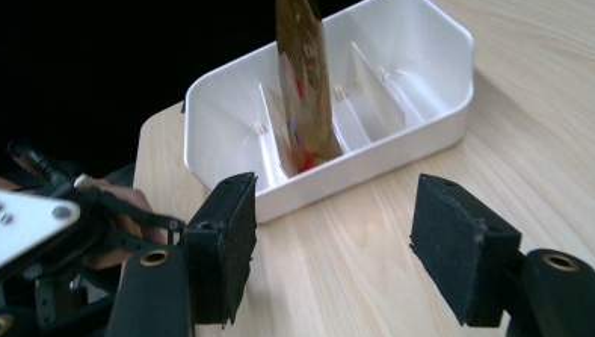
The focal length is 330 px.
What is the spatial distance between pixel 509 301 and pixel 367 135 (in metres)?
0.267

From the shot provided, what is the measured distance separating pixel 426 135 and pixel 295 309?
170 millimetres

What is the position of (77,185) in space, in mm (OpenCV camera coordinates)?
(-137, 10, 205)

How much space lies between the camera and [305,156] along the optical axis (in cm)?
28.1

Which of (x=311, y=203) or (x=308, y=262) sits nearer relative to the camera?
(x=308, y=262)

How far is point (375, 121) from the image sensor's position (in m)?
0.335

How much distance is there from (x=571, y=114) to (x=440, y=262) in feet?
0.879

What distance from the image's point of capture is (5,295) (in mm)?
189

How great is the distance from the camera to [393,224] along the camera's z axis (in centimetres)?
26.2

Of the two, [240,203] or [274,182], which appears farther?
[274,182]

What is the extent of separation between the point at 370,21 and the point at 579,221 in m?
0.242

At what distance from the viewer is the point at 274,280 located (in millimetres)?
271

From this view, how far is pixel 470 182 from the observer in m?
0.261

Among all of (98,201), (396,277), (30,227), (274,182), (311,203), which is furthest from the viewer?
(274,182)

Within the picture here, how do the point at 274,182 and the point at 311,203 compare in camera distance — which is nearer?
the point at 311,203

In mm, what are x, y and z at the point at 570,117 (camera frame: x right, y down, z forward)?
(224, -42, 264)

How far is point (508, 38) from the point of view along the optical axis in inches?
13.58

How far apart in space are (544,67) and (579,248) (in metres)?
0.184

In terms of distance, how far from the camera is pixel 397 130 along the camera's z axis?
286mm

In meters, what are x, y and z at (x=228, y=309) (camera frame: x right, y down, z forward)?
(-0.016, 0.032, 0.075)

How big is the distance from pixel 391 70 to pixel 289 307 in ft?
0.880

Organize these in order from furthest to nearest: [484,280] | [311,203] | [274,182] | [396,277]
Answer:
[274,182]
[311,203]
[396,277]
[484,280]

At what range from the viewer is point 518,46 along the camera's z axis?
1.094 ft
